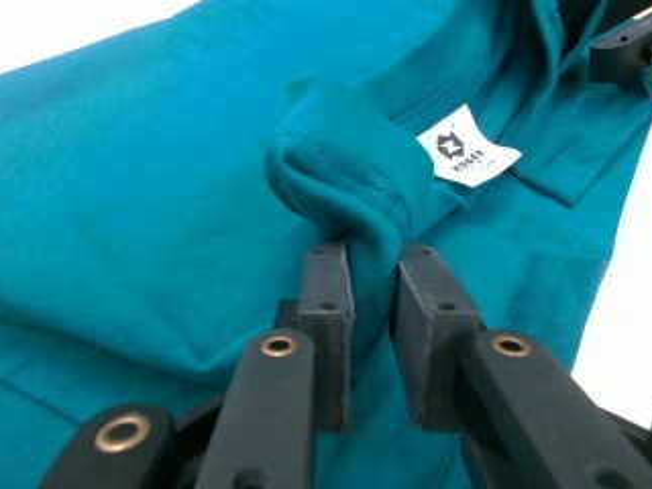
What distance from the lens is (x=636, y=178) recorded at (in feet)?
0.603

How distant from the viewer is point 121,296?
13.0cm

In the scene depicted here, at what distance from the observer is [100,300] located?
0.128 m

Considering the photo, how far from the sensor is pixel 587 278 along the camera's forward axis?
0.497 ft

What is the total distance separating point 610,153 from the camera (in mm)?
188

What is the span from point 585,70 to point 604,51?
2.7cm

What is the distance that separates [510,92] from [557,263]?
84 millimetres

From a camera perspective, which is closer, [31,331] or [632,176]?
[31,331]

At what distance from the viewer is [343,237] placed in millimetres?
106

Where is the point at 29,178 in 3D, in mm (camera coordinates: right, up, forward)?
(-106, 24, 158)

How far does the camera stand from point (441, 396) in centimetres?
7.6

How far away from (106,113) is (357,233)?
0.140 metres

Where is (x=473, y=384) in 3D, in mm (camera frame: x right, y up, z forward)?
(22, -21, 66)

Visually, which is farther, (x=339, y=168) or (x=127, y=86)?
(x=127, y=86)

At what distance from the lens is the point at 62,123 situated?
7.02 inches

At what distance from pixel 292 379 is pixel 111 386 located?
3.08 inches

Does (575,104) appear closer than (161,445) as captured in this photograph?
No

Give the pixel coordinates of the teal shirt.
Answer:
(106, 233)
